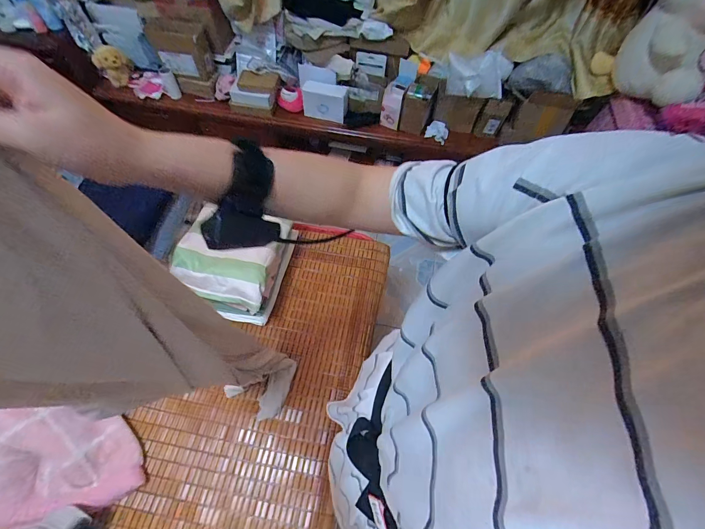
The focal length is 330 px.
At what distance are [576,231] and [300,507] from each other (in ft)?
2.637

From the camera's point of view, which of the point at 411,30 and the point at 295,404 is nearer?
the point at 295,404

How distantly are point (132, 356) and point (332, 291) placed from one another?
0.666m

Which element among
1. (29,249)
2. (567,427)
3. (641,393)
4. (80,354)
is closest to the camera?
(641,393)

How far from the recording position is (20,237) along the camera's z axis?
22.3cm

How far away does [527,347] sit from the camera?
203mm

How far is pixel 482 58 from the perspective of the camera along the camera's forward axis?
104.4 centimetres

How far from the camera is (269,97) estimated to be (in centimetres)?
122.0

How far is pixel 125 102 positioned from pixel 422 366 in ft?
5.550

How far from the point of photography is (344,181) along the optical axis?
0.335 m

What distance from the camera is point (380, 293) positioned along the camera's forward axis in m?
0.997

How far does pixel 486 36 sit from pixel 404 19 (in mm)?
282

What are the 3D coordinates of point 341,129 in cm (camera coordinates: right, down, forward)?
(-4.3, -51.9, 126.6)

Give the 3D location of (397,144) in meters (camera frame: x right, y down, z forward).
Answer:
(0.176, -0.473, 1.291)

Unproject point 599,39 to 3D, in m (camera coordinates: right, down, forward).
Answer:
(0.721, -0.656, 0.957)

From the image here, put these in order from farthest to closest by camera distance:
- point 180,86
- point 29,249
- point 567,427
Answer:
point 180,86, point 29,249, point 567,427

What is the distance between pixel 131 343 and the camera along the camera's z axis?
352 mm

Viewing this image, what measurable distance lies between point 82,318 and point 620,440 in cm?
38.7

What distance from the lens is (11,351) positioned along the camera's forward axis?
0.781 feet

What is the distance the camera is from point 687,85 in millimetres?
903

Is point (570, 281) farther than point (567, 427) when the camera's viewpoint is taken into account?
Yes

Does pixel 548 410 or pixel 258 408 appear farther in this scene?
pixel 258 408

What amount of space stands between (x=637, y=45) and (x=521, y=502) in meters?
1.223
